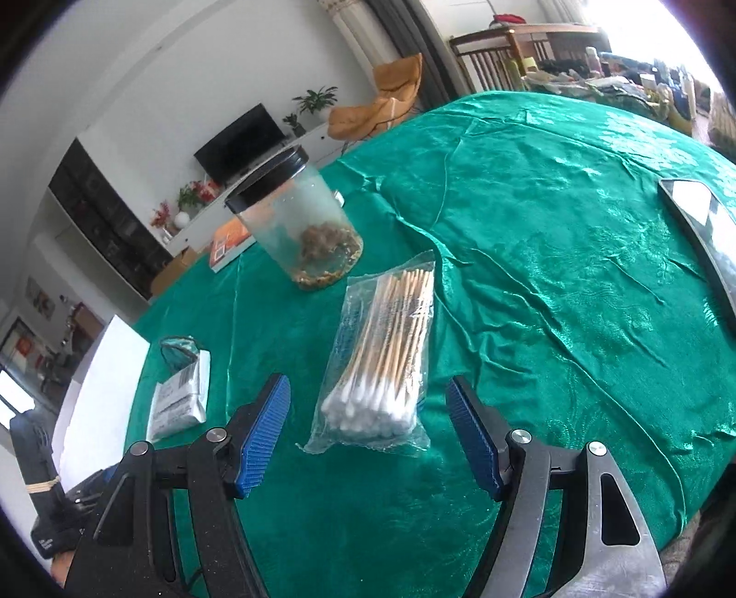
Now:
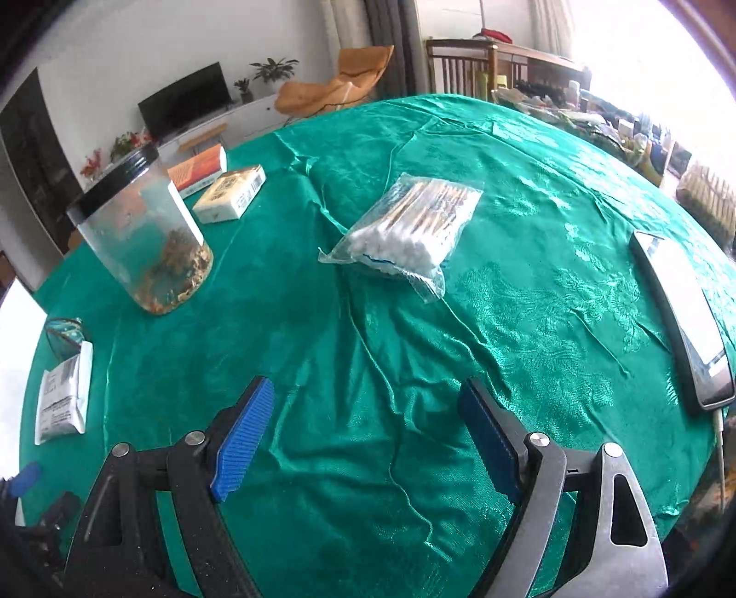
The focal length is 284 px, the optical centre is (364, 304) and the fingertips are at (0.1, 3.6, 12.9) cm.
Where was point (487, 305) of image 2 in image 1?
[536, 265]
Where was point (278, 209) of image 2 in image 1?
[360, 222]
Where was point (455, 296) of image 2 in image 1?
[510, 263]
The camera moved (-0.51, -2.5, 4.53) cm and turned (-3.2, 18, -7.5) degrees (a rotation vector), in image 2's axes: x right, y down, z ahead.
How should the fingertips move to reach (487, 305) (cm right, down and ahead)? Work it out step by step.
Match in image 1: (536, 265)
Lens distortion: too large to triangulate
Estimated depth ≈ 14.6 cm
Right of the camera ≈ 6.8 cm
Down from the camera ≈ 0.1 cm
From the fingertips = (right, down, depth) - fingertips = (6.8, 0.1, 14.6) - (0.1, 3.6, 12.9) = (6.7, -3.5, 1.7) cm
Between the fingers? no
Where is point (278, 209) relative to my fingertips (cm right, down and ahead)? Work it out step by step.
Match in image 1: (360, 222)
Lens distortion: too large to triangulate
Estimated depth ≈ 24.4 cm
Right of the camera ≈ -7.9 cm
Down from the camera ≈ -8.8 cm
From the fingertips = (right, down, depth) - fingertips = (-7.9, -8.8, 24.4) - (0.1, 3.6, 12.9) = (-8.0, -12.4, 11.5) cm
Between the fingers? no
